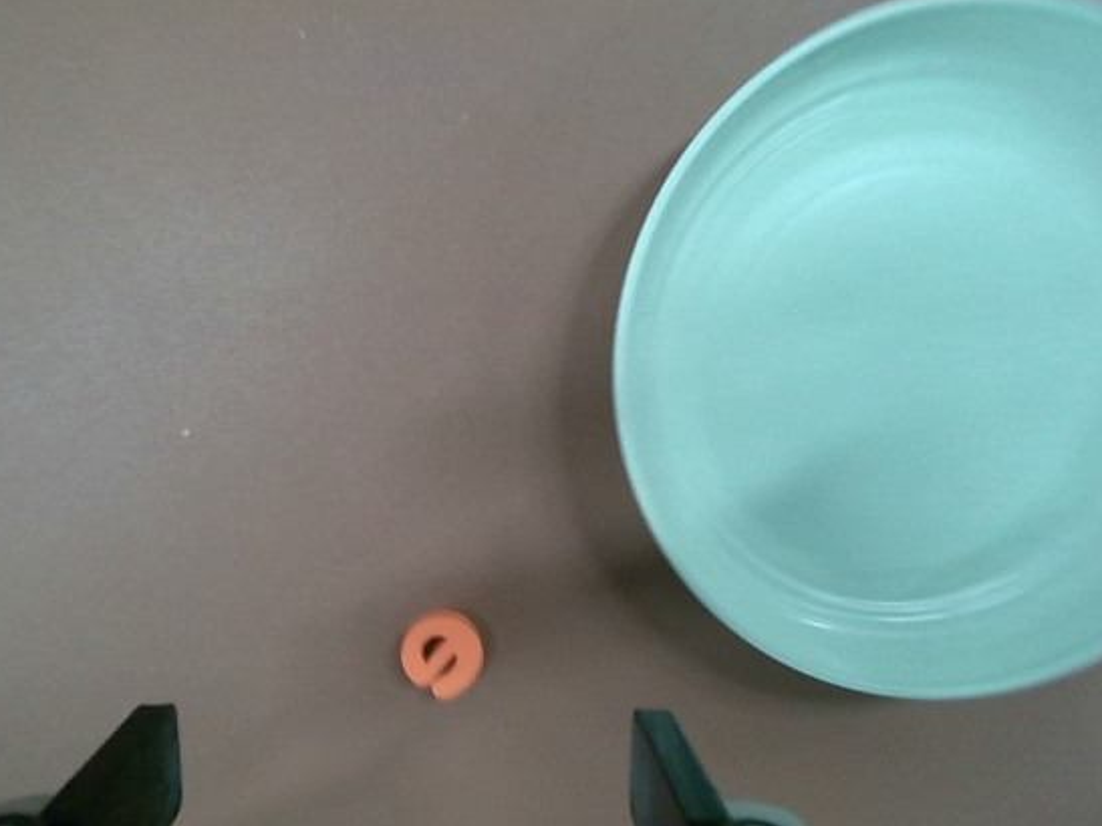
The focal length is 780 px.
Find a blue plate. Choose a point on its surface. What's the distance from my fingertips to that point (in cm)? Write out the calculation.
Where the fingertips would meet: at (412, 728), depth ≈ 16.4 cm
Blue plate: at (859, 329), depth ≈ 24.0 cm
Ahead = object depth - fingertip depth = 24.0 - 16.4 = 7.6 cm
Right of the fingertips ≈ 13.3 cm
Down from the fingertips ≈ -9.5 cm
Straight-line distance = sqrt(ahead^2 + right^2 + down^2) = sqrt(7.6^2 + 13.3^2 + (-9.5)^2) = 18.0 cm
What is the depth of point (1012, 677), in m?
0.23
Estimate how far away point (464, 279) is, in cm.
24.3
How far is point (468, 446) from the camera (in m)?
0.25
